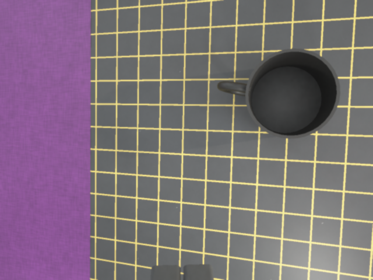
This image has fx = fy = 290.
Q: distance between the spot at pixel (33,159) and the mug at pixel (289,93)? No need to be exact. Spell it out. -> One hundred sixteen centimetres
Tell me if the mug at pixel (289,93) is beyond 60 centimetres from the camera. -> No
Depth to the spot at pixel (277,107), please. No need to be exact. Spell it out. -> Thirty-seven centimetres
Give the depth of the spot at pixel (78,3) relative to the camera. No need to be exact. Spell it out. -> One hundred twelve centimetres
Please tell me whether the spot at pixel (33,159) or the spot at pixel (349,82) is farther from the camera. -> The spot at pixel (33,159)
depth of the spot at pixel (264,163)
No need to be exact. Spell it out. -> Thirty-eight centimetres
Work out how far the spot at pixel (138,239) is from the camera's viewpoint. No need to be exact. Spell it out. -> Forty-three centimetres
